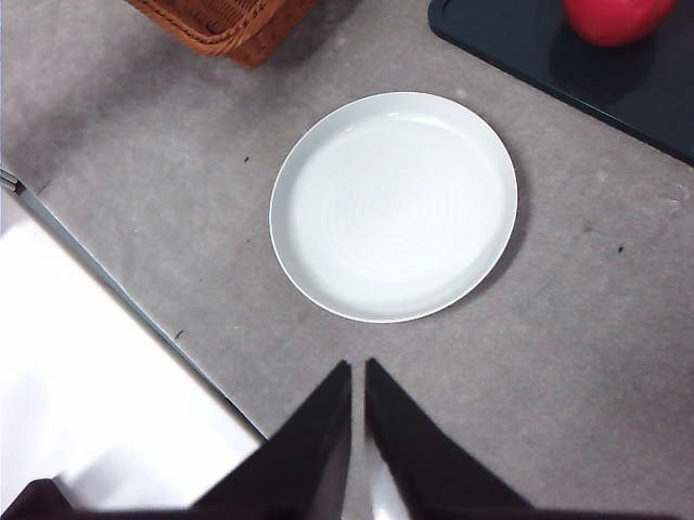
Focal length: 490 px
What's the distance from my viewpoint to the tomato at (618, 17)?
About 32.9cm.
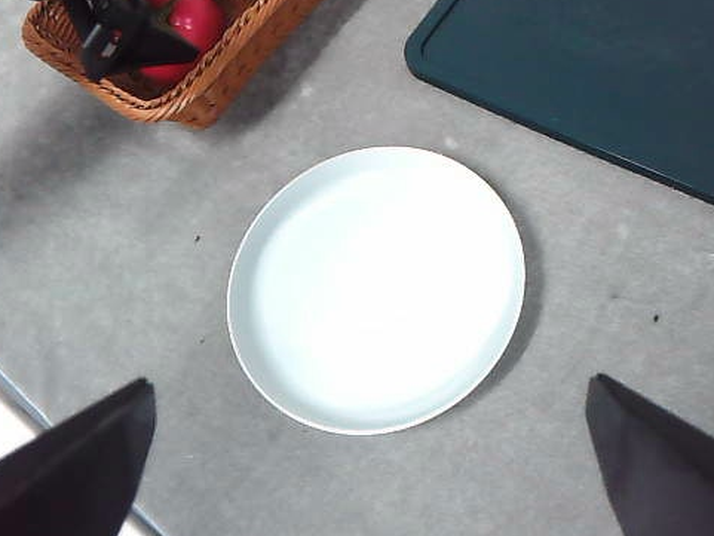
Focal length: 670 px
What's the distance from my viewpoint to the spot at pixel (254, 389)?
About 41.7cm.
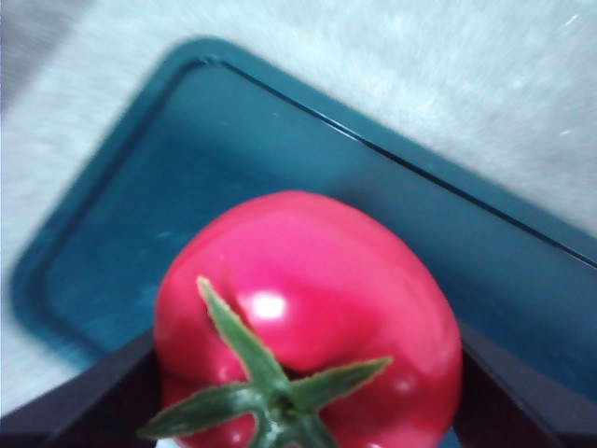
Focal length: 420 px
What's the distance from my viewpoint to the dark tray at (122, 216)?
About 19.3cm.
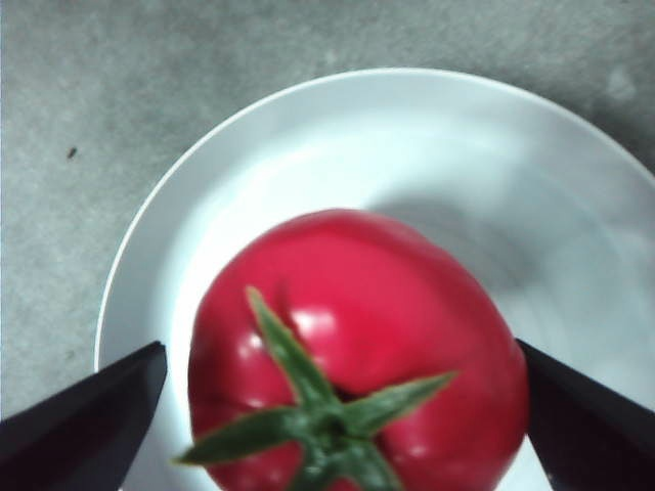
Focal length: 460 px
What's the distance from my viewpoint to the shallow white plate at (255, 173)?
About 15.3cm.
